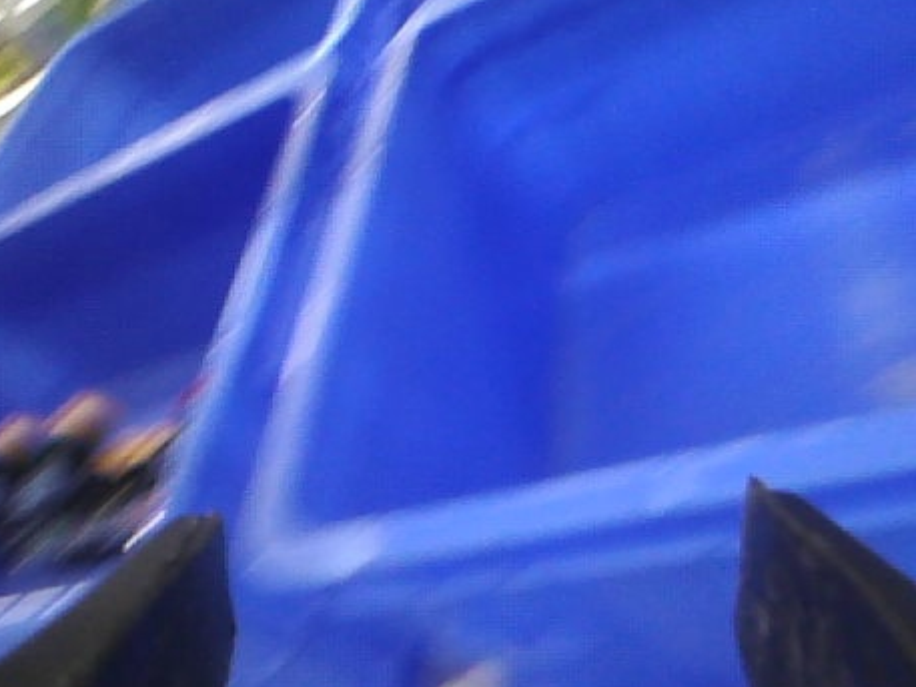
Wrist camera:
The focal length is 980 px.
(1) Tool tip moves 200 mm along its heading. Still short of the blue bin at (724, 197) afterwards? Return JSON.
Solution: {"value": true}
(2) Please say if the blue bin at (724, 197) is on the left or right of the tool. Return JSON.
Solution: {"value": "right"}
